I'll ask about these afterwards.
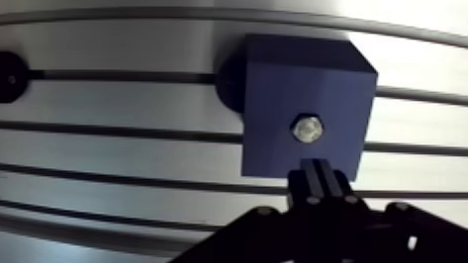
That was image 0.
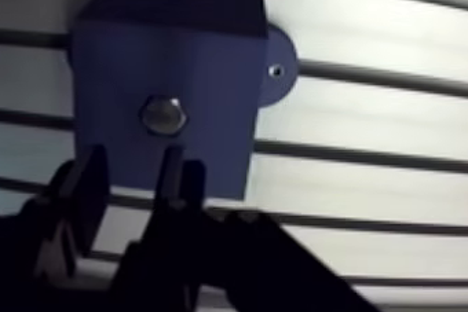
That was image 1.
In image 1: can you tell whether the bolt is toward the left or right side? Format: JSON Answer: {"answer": "left"}
